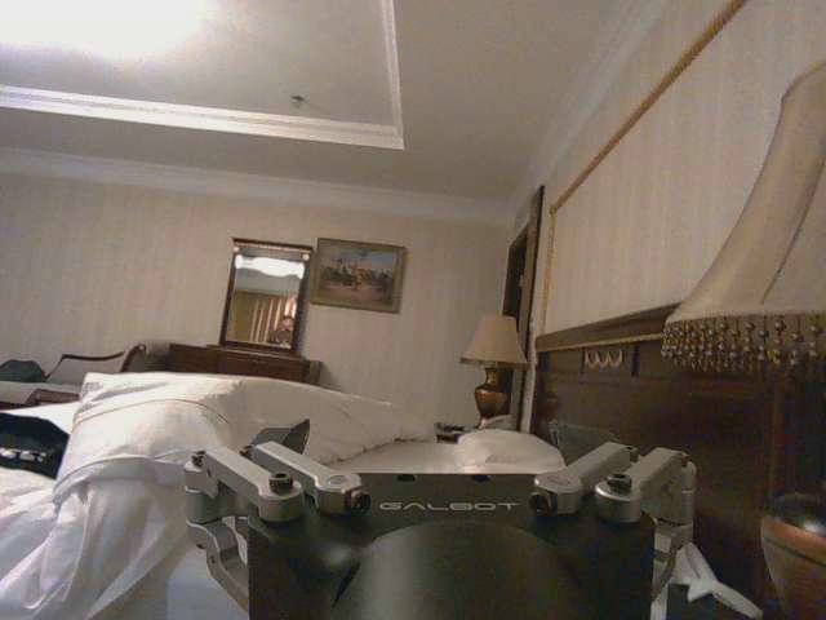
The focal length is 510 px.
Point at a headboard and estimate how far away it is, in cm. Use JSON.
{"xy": [750, 433], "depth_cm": 91.5}
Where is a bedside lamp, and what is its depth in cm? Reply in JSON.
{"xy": [494, 349], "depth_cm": 298.8}
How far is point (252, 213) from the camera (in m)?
4.51
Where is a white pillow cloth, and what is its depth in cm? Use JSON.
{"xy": [492, 448], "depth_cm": 188.7}
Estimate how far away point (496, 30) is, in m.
2.25
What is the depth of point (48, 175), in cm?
456.0
